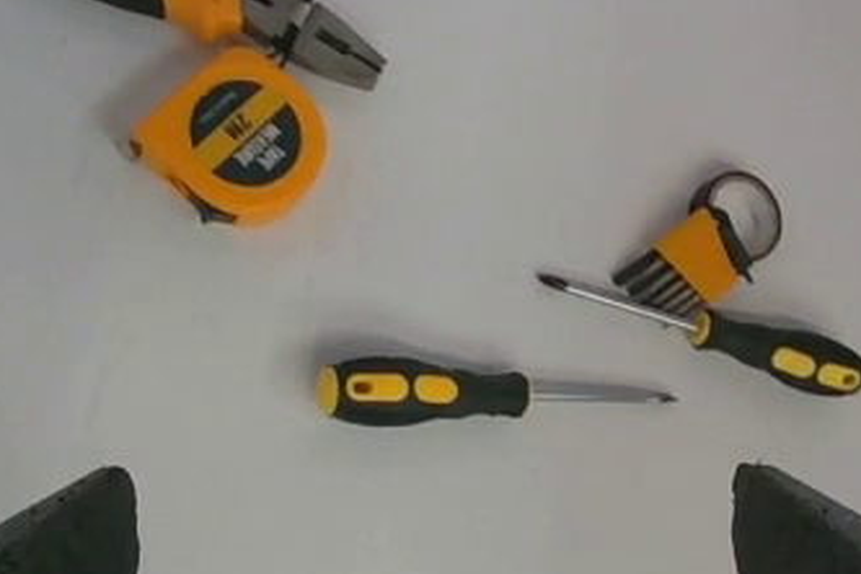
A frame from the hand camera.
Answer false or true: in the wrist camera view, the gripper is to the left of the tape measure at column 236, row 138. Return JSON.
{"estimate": "false"}

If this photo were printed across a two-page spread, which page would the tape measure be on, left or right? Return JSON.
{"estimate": "left"}

